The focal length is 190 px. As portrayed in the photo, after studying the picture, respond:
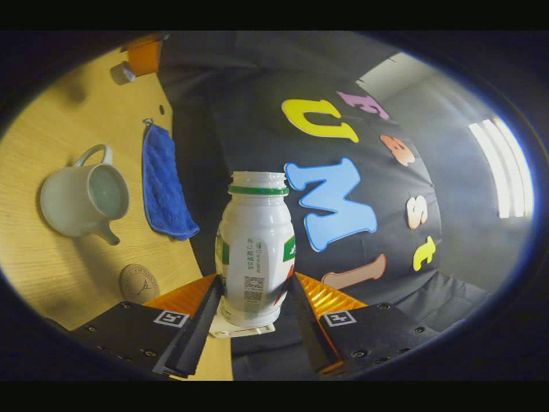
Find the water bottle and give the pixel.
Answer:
(255, 252)

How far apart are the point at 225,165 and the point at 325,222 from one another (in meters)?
0.405

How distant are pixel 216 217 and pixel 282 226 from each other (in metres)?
0.507

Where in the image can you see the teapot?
(83,198)

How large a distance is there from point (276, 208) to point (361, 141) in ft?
2.788

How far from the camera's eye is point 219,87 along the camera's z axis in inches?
25.16

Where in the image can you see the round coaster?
(139, 282)

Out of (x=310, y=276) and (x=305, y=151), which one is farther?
(x=305, y=151)

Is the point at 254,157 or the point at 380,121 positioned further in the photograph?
the point at 380,121

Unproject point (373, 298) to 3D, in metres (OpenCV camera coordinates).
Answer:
(0.401, 0.377, 0.563)

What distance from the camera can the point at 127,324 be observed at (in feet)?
0.152

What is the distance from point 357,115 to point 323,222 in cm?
73.9

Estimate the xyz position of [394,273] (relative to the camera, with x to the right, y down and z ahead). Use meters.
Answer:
(0.503, 0.280, 0.601)

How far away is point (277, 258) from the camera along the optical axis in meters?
0.111

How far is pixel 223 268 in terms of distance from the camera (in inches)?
4.54

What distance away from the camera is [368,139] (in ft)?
2.580

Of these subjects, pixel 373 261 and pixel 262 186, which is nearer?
pixel 262 186

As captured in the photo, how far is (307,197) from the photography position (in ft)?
2.040

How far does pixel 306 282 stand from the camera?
12.5cm

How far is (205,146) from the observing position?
0.658 meters
